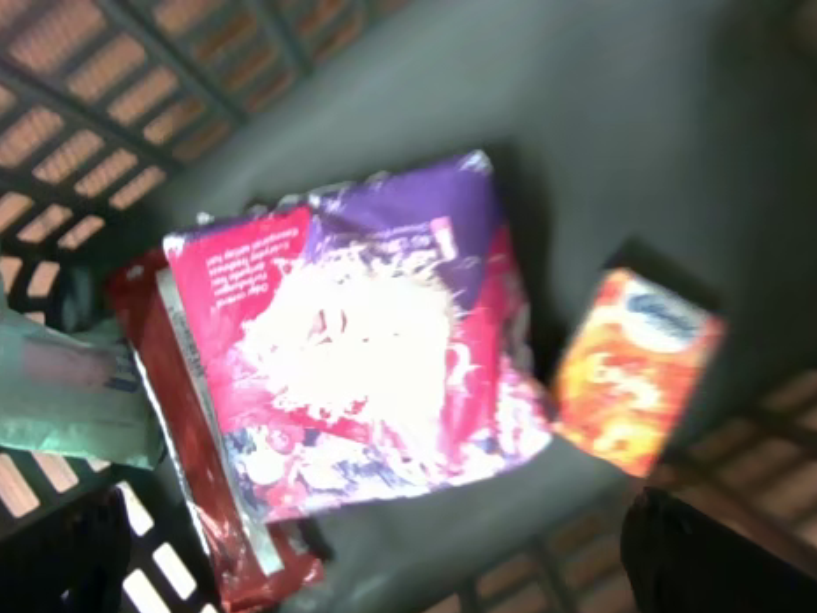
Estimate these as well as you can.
* **left/right shift for the red packet near (266, 568):** 4.9 cm left.
* **the red packet near (266, 568) depth along approach from the gripper tips:** 11.5 cm.
